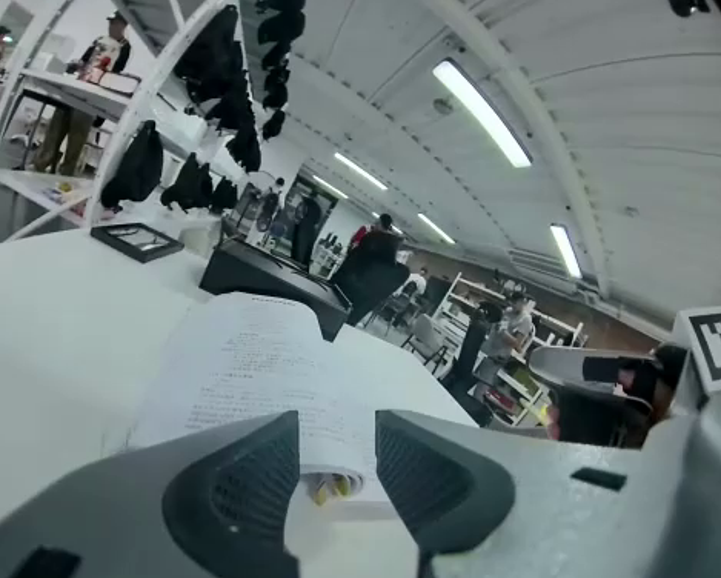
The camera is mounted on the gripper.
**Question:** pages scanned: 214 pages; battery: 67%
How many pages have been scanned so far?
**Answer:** 214 pages

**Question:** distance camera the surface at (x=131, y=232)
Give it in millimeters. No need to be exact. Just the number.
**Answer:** 284

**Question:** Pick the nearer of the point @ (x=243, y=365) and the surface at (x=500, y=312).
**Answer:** point @ (x=243, y=365)

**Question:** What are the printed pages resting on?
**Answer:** The printed pages are resting on the white table.

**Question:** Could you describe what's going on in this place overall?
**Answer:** This looks like a busy workshop or lab with a curved pale ceiling and long bright lights, seen at a tilt through a wide-angle lens. Two gripper fingers reach over a white table holding printed pages and a black box-like object. Several people, chairs and shelves are in the background, and dark items hang near a white rack on the left.

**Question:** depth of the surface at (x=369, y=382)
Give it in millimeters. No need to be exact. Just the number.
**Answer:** 348

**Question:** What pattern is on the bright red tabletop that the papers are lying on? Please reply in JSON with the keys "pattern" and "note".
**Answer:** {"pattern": null, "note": "The tabletop is not red; it is white and looks plain."}

